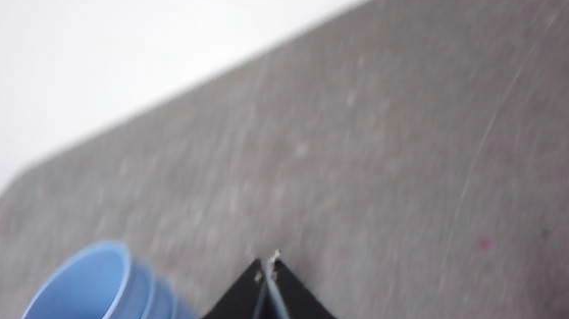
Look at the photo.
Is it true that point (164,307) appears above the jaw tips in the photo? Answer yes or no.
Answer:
No.
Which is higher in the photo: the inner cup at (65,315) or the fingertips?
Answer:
In the photo, the fingertips appear higher than the inner cup at (65,315).
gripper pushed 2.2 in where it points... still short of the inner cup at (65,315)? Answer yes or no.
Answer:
Yes.
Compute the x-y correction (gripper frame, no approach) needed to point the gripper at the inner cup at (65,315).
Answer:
Move 0.123 m to the left and 0.107 m down.
